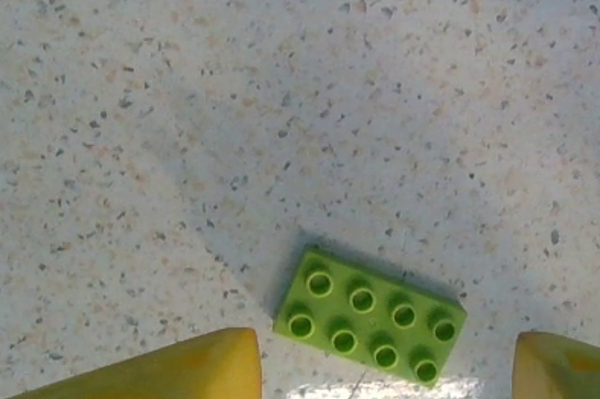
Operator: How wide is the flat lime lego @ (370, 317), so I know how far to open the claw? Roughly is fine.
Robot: Approximately 3 cm
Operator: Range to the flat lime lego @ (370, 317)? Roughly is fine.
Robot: Approximately 21 cm
